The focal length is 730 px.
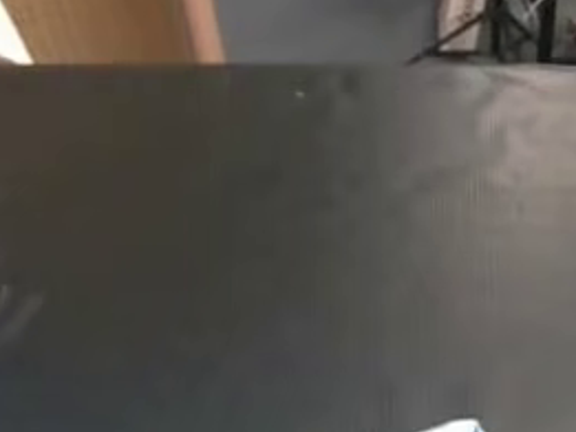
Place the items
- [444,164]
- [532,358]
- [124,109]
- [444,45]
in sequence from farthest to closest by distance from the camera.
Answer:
[444,45] > [124,109] > [444,164] > [532,358]

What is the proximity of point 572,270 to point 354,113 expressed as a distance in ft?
0.598

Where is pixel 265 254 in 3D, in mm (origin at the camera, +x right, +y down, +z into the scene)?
(-9, 18, 339)

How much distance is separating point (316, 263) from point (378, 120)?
134 mm

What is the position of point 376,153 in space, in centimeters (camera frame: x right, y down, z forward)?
(4.9, -3.4, 40.0)

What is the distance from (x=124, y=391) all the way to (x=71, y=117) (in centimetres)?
24.2

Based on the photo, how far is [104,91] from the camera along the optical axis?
1.654ft

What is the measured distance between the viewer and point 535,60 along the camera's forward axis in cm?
215.3

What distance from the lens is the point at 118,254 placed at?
35.3 cm

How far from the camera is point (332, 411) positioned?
256 millimetres

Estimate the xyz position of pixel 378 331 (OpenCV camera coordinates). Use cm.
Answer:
(3.6, 4.6, 28.6)

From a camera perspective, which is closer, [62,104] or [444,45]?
[62,104]

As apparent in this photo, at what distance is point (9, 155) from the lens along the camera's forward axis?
44.7 centimetres

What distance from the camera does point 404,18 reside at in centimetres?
285.5

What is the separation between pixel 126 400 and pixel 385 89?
10.46 inches

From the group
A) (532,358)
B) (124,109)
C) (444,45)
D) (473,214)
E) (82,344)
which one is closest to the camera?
(532,358)

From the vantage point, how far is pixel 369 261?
0.324 metres

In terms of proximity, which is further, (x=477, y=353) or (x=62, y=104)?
(x=62, y=104)

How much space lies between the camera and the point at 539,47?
209.1cm

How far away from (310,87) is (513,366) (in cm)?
26.4

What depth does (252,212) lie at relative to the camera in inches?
14.47

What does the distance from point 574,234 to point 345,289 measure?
10.9cm

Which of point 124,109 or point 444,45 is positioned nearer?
point 124,109
